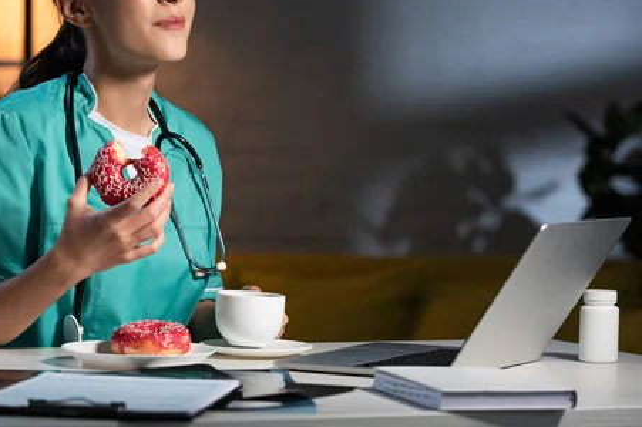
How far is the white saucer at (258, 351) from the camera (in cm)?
263.3
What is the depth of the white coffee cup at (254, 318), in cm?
264.1
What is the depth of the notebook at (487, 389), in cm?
227.9
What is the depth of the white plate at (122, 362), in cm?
248.7
